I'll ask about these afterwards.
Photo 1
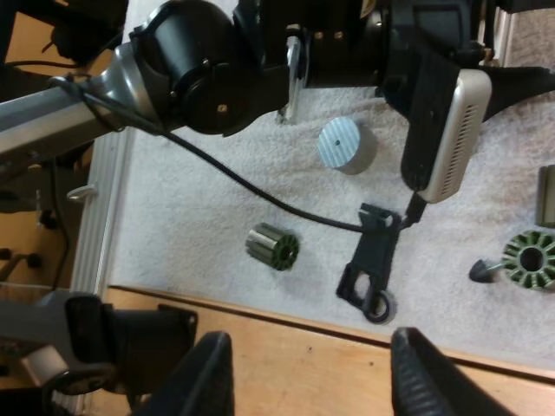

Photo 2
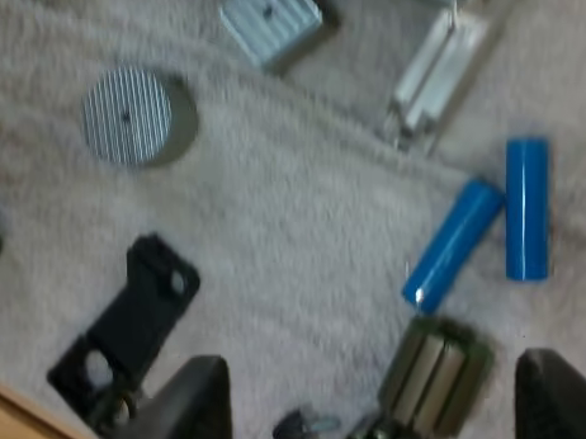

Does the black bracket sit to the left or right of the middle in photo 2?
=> Left
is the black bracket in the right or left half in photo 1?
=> Right
